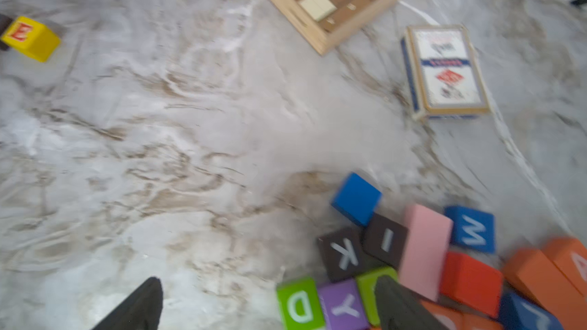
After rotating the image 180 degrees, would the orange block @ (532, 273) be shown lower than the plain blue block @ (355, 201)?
no

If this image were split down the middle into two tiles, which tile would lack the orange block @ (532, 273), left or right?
left

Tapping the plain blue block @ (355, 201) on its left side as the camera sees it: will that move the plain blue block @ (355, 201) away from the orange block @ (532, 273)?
no

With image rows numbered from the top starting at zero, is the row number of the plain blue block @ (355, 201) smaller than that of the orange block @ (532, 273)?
yes

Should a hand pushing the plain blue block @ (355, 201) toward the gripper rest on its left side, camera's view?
no

